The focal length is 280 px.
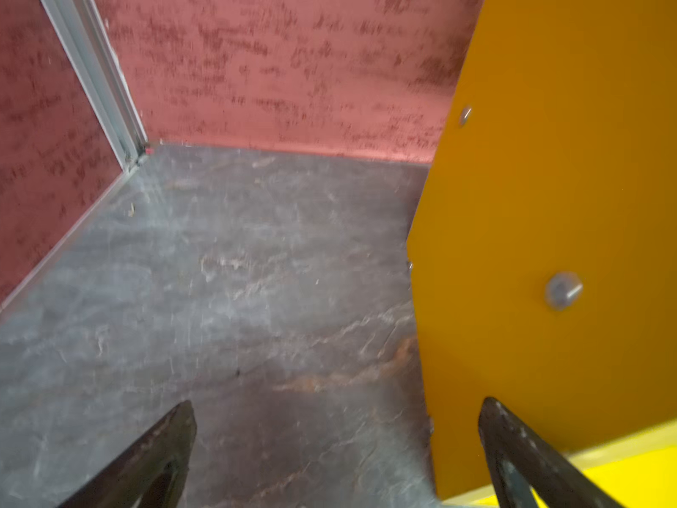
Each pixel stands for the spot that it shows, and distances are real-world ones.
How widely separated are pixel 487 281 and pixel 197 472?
0.612 ft

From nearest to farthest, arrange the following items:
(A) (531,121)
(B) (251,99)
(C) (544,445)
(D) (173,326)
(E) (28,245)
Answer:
(C) (544,445), (A) (531,121), (D) (173,326), (E) (28,245), (B) (251,99)

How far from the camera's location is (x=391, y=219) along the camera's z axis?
32.6 centimetres

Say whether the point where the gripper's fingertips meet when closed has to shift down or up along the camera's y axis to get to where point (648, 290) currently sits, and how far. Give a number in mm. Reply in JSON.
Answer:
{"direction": "up", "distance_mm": 42}

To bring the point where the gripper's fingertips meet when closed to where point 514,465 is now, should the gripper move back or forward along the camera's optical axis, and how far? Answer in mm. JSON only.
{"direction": "back", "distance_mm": 17}

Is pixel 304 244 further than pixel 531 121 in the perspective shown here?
Yes

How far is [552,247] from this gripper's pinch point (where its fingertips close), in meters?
0.090

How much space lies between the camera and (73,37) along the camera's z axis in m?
0.319

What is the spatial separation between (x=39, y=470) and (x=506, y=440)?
0.238 metres

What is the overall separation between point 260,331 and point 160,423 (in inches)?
5.66

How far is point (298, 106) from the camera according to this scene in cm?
39.4

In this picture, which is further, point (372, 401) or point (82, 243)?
point (82, 243)

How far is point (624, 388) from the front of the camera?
0.069 meters

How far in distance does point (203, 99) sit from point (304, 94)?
0.140m

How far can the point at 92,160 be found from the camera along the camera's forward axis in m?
0.369

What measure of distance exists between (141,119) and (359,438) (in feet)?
1.559

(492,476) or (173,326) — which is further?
(173,326)

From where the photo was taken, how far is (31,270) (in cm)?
30.0

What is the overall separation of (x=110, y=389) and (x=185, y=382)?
0.047 metres

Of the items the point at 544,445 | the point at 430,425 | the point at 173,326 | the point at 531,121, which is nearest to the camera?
the point at 544,445

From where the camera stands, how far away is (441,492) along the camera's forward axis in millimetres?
163

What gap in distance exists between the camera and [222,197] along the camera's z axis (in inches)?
13.01

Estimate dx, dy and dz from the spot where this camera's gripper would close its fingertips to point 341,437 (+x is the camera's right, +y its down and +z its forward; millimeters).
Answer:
(3, 58, 87)

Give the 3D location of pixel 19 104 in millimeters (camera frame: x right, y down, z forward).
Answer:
(-315, -138, 280)

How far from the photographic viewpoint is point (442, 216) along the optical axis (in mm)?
205

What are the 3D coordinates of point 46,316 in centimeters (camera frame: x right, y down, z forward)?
(-22.6, 4.5, 22.0)

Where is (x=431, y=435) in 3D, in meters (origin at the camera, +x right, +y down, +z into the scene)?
(0.060, 0.108, 0.184)
